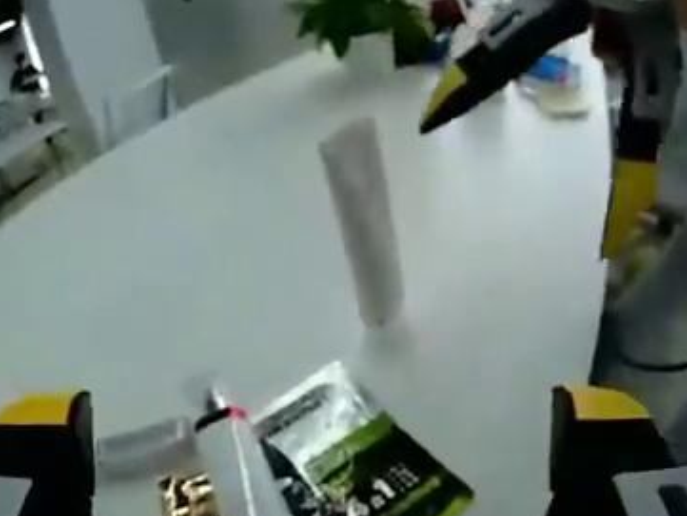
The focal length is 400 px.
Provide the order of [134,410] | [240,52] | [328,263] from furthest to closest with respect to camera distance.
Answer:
[240,52] → [328,263] → [134,410]

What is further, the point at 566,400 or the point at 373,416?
the point at 373,416

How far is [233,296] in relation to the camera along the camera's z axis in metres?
0.41

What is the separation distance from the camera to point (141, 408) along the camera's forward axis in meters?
0.31

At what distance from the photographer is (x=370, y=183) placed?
252mm

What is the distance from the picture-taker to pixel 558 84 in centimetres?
71.4

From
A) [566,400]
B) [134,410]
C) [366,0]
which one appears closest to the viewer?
[566,400]

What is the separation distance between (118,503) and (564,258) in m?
0.46

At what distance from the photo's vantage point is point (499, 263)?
382 mm

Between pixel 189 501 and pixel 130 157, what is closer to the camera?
pixel 189 501

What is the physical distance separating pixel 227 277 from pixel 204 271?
37 mm

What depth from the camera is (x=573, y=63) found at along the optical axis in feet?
2.35

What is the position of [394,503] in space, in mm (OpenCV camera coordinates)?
(36, 158, 224)

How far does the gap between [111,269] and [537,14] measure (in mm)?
562

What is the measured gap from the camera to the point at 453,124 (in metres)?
0.67

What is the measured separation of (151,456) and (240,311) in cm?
17.6

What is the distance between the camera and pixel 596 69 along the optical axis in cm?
82.9

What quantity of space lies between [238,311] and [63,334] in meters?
0.24

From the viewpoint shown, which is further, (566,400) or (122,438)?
(122,438)

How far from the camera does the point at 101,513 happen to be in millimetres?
229

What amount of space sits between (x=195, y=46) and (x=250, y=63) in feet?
1.91

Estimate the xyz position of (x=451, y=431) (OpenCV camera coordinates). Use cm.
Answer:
(7.8, 12.3, 26.2)

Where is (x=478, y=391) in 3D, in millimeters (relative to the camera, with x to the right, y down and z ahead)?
(103, 101, 282)
